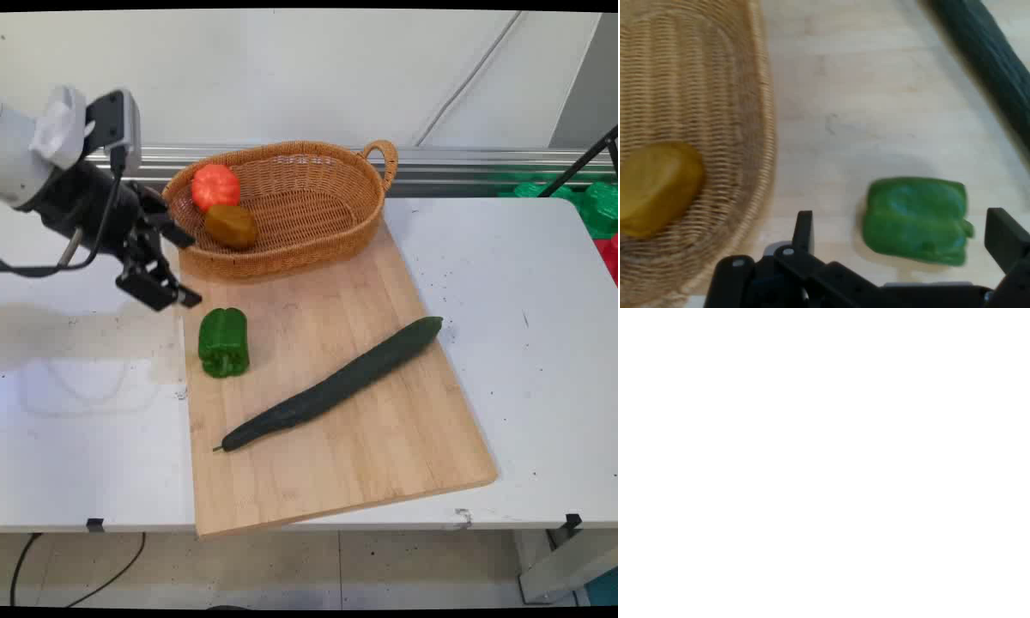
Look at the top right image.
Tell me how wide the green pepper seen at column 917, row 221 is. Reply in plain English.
A grasp on the green pepper seen at column 917, row 221 requires a jaw opening of about 3.3 in.

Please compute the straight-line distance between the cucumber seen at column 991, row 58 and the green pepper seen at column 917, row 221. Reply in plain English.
The straight-line distance between the cucumber seen at column 991, row 58 and the green pepper seen at column 917, row 221 is 6.6 in.

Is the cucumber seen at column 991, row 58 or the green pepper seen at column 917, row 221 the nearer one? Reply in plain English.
For the cucumber seen at column 991, row 58 versus the green pepper seen at column 917, row 221, closer to the camera is the green pepper.

